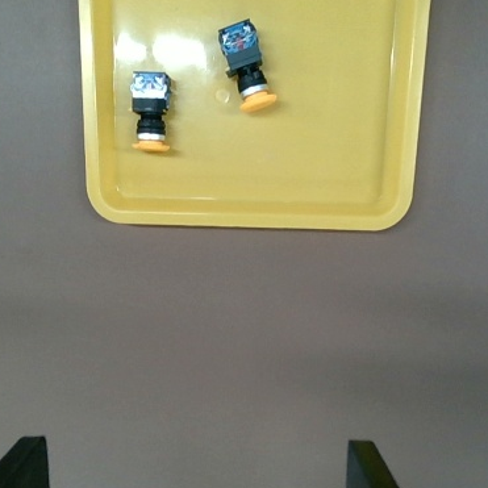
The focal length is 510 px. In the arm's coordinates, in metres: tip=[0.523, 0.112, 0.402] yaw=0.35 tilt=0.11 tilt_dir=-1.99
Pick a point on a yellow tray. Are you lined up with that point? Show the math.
Yellow tray: at (321, 159)
Spot straight below the gripper: (251, 248)
Error right in the picture ≈ 0.074 m
Error up in the picture ≈ 0.094 m
Picture right, in the arm's axes = (cos(yaw), sin(yaw)) = (cos(0.35), sin(0.35)) = (0.939, 0.343)
Picture up, in the arm's axes = (-sin(yaw), cos(yaw)) = (-0.343, 0.939)
Move = error right × picture right + error up × picture up = 0.074 × (0.939, 0.343) + 0.094 × (-0.343, 0.939) = (0.037, 0.114) m
New position = tip + move = (0.523, 0.112) + (0.037, 0.114) = (0.560, 0.226) m
Length of the move = √(0.037² + 0.114²) = 0.120 m
Lined up (within 0.02 m)? 0.120 ≥ 0.02, so no
